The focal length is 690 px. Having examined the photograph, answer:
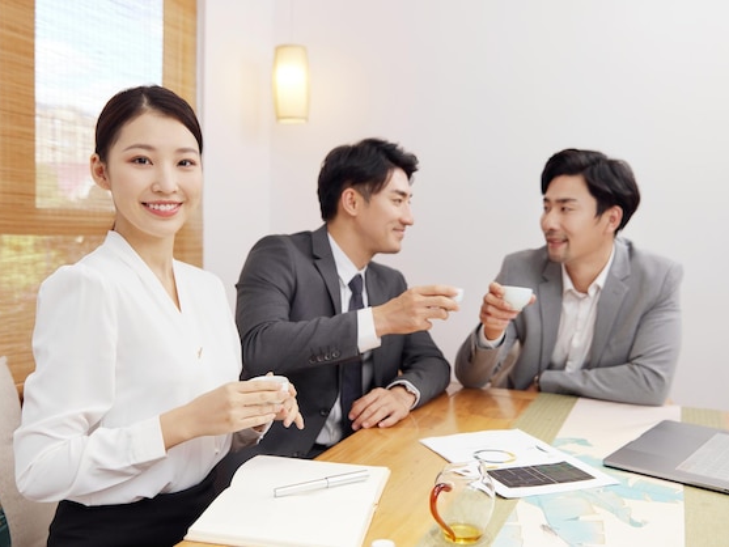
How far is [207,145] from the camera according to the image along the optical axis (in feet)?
9.75

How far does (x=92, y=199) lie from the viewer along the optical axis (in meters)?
2.38

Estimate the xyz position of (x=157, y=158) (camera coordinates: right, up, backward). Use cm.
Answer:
(-38, 21, -127)

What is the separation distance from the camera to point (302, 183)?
134 inches

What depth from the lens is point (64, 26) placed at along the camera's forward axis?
2.26 m

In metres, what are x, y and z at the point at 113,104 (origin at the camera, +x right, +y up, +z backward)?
(-0.47, 0.31, -1.27)

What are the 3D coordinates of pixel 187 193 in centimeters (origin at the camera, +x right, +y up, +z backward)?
(-34, 15, -132)

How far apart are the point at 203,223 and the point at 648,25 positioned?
2.00 m

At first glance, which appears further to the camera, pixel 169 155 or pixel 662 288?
pixel 662 288

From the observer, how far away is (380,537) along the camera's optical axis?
1.04 metres

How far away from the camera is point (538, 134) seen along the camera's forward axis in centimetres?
297

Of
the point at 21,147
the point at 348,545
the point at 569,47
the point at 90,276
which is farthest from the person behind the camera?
the point at 569,47

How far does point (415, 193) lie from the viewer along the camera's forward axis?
318 cm

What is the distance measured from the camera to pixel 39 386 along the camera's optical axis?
3.61 feet

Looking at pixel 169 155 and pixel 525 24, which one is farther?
pixel 525 24

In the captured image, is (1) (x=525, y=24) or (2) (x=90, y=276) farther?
(1) (x=525, y=24)

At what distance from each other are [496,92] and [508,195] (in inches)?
17.7

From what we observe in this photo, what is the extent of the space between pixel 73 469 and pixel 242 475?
28cm

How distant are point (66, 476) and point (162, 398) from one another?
21 cm

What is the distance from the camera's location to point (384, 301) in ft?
7.18

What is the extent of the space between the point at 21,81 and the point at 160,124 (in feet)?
3.65

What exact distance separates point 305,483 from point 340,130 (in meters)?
2.41

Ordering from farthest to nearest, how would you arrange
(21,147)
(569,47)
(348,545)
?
(569,47)
(21,147)
(348,545)
